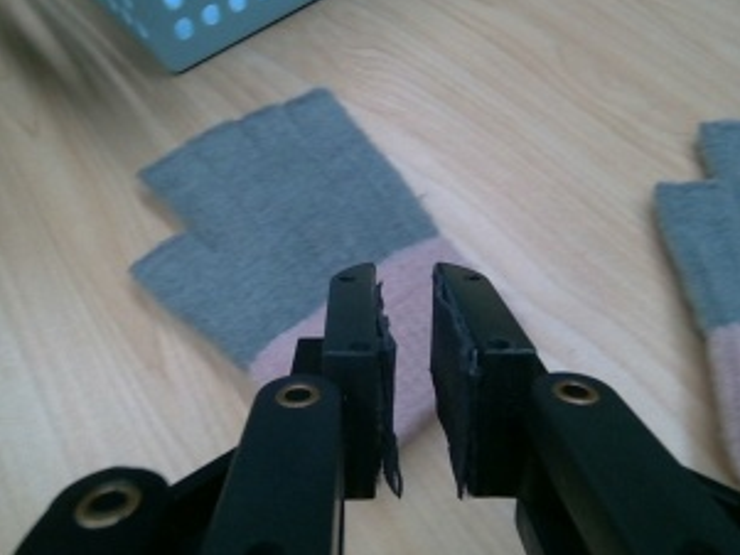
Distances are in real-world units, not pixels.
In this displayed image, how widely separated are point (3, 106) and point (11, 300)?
0.372 feet

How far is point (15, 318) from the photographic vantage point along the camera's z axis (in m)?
0.196

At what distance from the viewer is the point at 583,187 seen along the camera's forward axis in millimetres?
219

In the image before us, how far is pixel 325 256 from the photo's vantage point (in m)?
0.198

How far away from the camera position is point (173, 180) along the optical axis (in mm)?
217

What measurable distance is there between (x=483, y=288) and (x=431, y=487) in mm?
95

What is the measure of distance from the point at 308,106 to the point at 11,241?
0.136m

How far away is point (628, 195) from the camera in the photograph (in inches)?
8.57

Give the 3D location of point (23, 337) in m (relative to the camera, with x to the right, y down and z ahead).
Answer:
(-0.126, 0.022, 0.192)

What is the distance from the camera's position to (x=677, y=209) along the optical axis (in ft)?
0.670

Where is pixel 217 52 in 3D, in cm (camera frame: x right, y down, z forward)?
(-7.7, -11.4, 26.6)

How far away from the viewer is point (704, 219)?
0.658ft

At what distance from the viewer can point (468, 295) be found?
0.297 ft

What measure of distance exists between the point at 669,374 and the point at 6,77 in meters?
0.324

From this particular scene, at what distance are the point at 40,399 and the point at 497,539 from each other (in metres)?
0.155

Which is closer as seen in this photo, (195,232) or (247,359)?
(247,359)

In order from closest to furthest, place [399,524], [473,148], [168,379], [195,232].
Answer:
[399,524] → [168,379] → [195,232] → [473,148]

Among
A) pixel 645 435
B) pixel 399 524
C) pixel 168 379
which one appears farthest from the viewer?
pixel 168 379

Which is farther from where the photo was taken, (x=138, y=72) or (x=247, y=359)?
(x=138, y=72)

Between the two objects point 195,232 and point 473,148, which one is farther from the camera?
point 473,148

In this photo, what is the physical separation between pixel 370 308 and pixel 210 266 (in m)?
0.125

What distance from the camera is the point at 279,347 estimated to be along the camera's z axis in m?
0.179

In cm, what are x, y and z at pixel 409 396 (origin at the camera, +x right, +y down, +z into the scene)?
(1.2, 3.7, 16.7)
